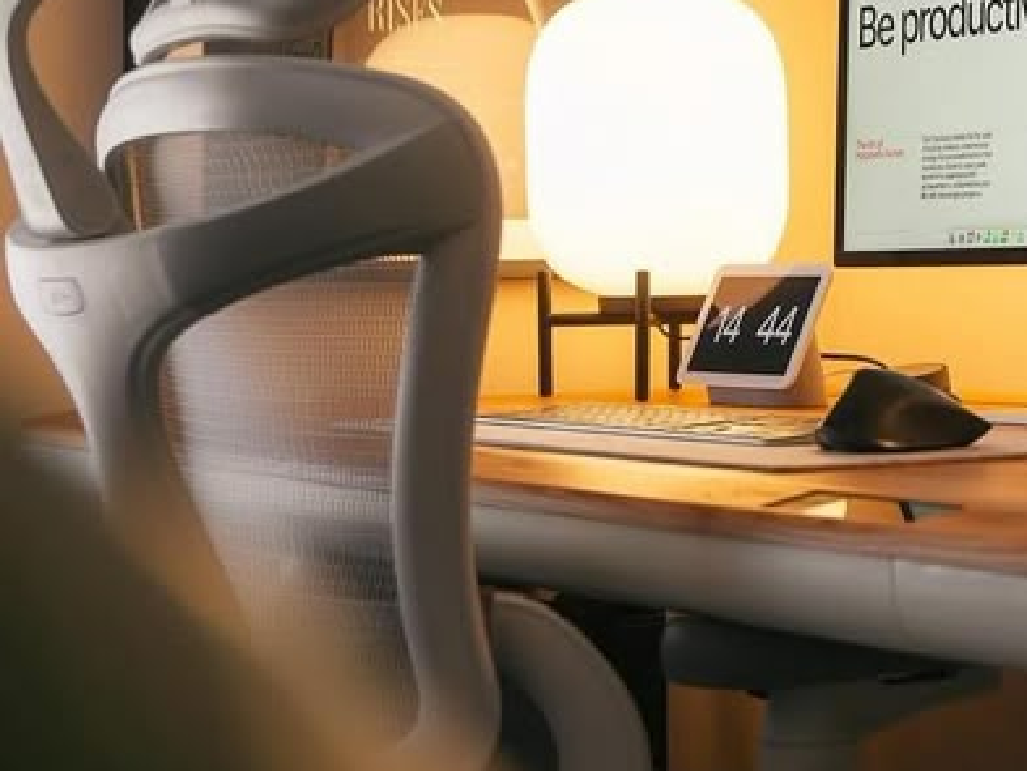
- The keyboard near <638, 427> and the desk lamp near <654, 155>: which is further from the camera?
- The desk lamp is further away.
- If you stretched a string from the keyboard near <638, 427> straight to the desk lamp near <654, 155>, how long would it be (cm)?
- That's roughly 57.8 cm.
